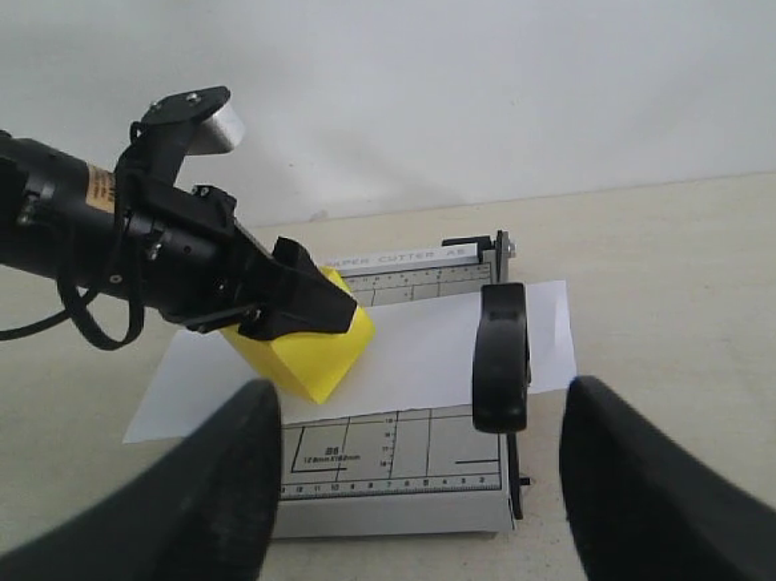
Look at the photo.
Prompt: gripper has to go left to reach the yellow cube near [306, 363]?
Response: yep

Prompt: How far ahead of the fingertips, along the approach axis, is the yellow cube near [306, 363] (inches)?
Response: About 9.4 inches.

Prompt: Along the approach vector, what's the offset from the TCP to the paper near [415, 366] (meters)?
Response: Approx. 0.271 meters.

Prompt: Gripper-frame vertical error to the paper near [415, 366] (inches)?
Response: 5.9 inches down.

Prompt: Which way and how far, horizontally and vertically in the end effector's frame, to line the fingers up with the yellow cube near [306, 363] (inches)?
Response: 2.6 inches to the left, then 5.0 inches down.

